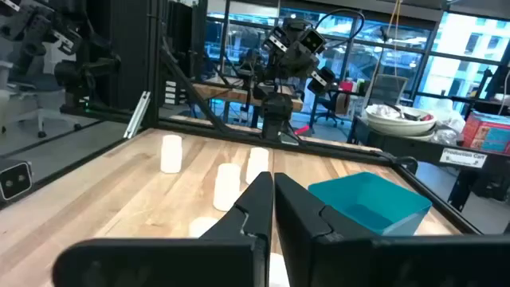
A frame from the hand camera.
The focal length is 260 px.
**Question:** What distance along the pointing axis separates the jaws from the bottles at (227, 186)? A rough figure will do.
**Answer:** 27 cm

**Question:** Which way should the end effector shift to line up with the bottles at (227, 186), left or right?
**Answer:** Left

